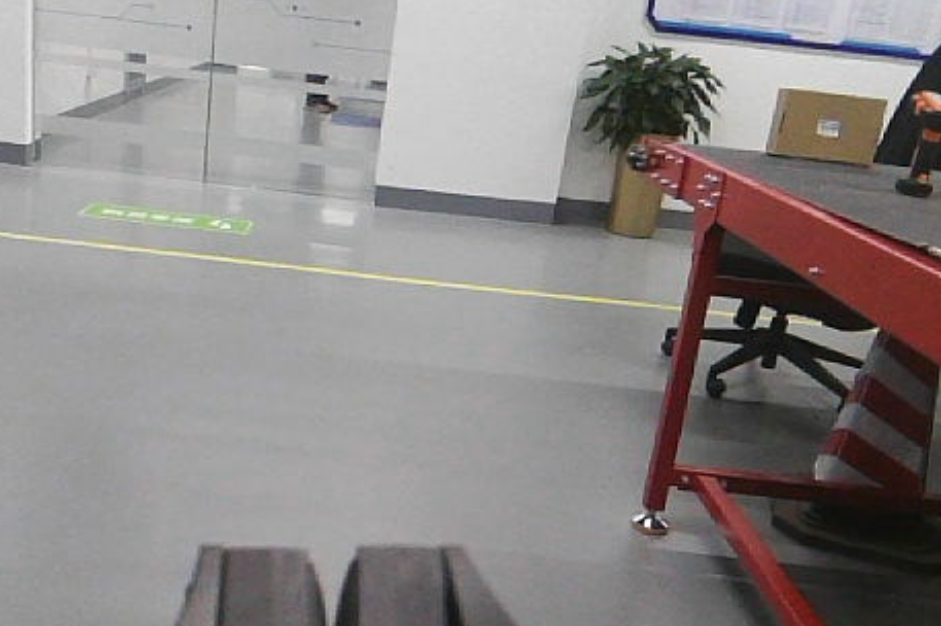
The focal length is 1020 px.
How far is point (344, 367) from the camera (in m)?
2.968
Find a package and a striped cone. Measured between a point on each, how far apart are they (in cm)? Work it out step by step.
Package: pixel (818, 124), depth ≈ 240.7 cm
Striped cone: pixel (863, 458), depth ≈ 225.9 cm
Gap in the image plane ≈ 76.4 cm
Depth gap = 240.7 − 225.9 = 14.8 cm
Total distance = √(gap in the image plane² + depth gap²) = √(76.4² + 14.8²) = 77.8 cm
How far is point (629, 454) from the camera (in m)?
2.591
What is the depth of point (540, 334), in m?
3.486
